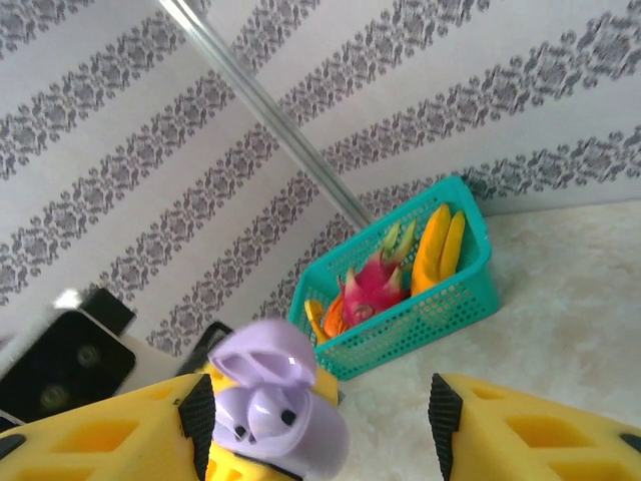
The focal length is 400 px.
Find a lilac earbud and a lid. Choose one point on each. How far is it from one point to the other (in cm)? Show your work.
Lilac earbud: at (272, 413), depth ≈ 13.3 cm
Lid: at (267, 351), depth ≈ 11.7 cm
Offset across the image ≈ 2.5 cm
Depth offset = 13.3 - 11.7 = 1.6 cm
Distance = √(offset across the image² + depth offset²) = √(2.5² + 1.6²) = 3.0 cm
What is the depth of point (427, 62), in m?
0.538
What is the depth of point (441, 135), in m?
0.621
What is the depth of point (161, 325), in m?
0.725
